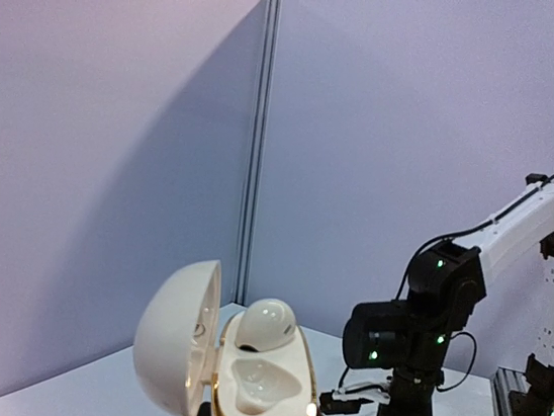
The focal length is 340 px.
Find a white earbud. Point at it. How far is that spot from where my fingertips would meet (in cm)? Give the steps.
Where the fingertips would meet: at (258, 415), depth ≈ 9.3 cm
White earbud: at (267, 324), depth ≈ 8.1 cm
Forward = object depth - fingertip depth = 8.1 - 9.3 = -1.2 cm
Right of the fingertips ≈ 0.2 cm
Down from the fingertips ≈ -3.2 cm
Total distance = sqrt(forward^2 + right^2 + down^2) = sqrt((-1.2)^2 + 0.2^2 + (-3.2)^2) = 3.4 cm
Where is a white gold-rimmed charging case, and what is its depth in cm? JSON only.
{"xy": [263, 409], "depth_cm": 6.3}
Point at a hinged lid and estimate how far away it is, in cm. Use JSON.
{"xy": [177, 326], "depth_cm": 6.6}
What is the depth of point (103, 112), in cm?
50.4
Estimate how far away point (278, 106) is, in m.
0.884
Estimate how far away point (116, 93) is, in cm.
51.5
